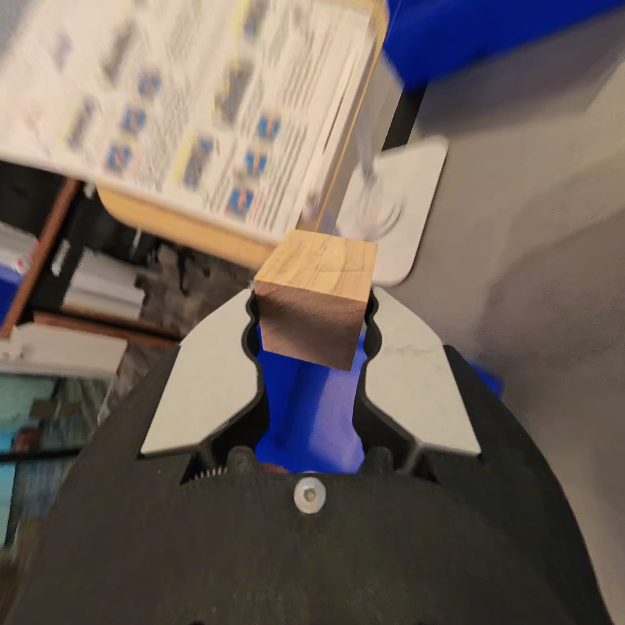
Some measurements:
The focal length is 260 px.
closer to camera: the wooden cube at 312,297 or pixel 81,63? The wooden cube at 312,297, I think.
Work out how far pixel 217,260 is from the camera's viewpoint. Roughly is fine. Depth: 242 cm.
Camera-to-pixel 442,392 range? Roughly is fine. It's 7 cm away.
